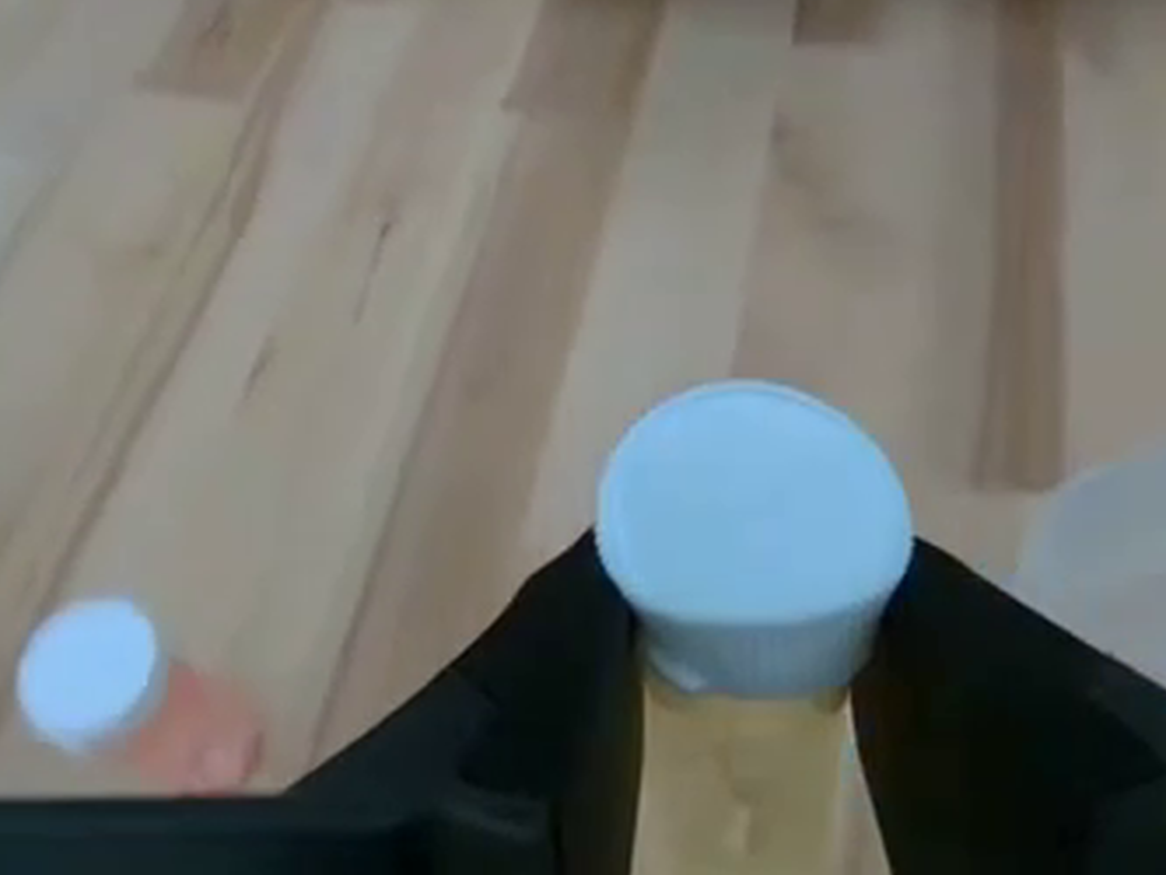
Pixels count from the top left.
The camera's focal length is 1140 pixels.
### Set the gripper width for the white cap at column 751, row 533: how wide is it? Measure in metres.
My estimate is 0.025 metres.

